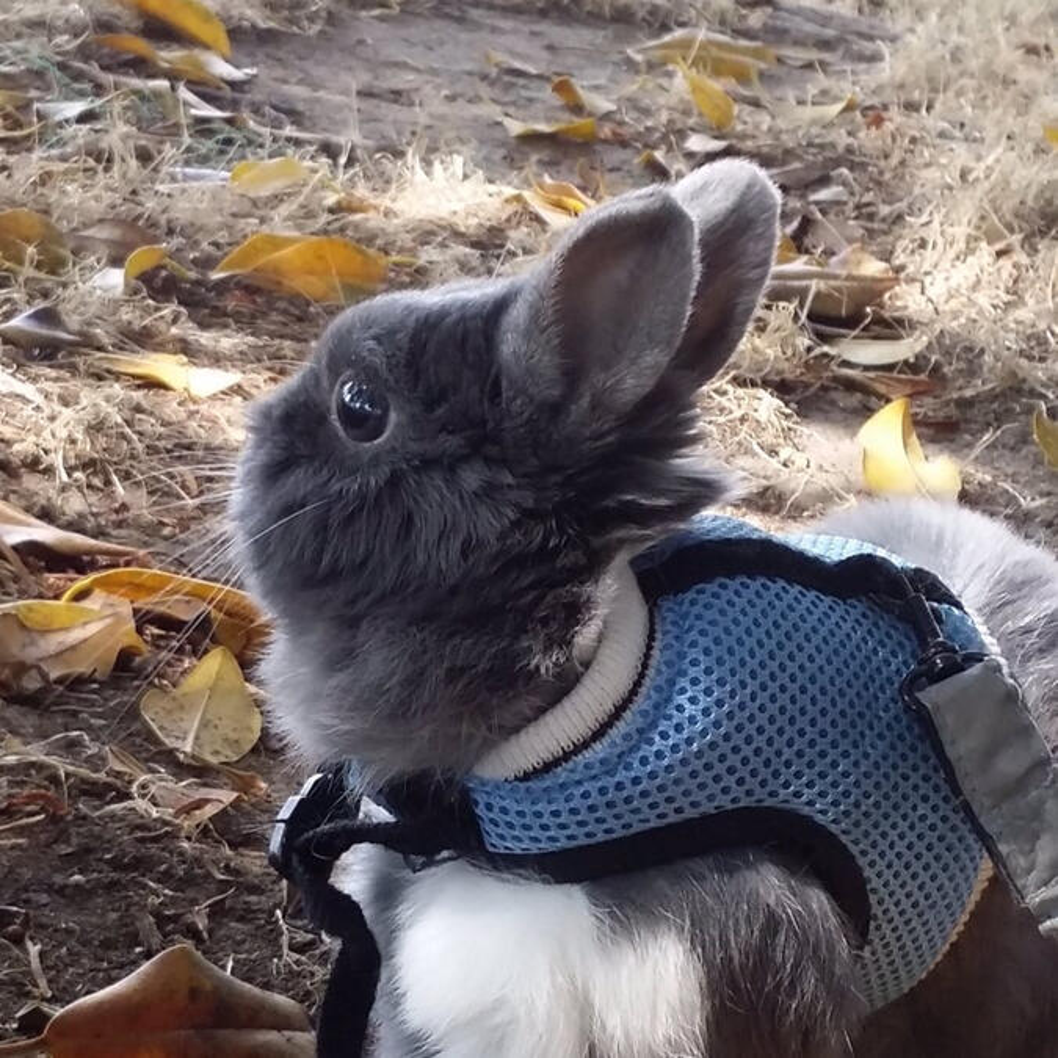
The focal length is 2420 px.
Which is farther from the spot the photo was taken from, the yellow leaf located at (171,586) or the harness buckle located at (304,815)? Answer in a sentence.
Of the yellow leaf located at (171,586) and the harness buckle located at (304,815), the one sitting further away is the yellow leaf.
